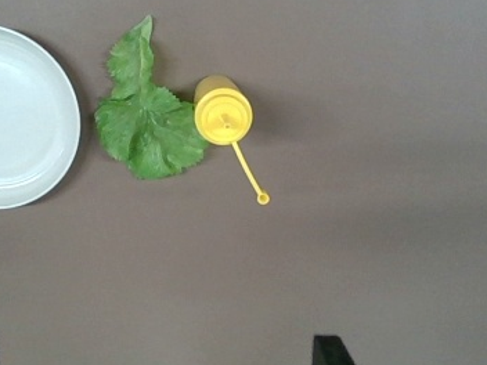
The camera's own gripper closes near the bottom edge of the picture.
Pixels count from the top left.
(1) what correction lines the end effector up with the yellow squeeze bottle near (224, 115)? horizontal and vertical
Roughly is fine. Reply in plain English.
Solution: Needs 4 cm to the right and 6 cm up to point at the yellow squeeze bottle near (224, 115).
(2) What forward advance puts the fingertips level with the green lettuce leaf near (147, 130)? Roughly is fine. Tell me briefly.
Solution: Around 41 cm forward.
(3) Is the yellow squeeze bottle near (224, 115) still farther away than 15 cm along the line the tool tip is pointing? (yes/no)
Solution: yes
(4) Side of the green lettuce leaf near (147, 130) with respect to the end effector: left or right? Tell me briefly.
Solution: Confirmed: left.
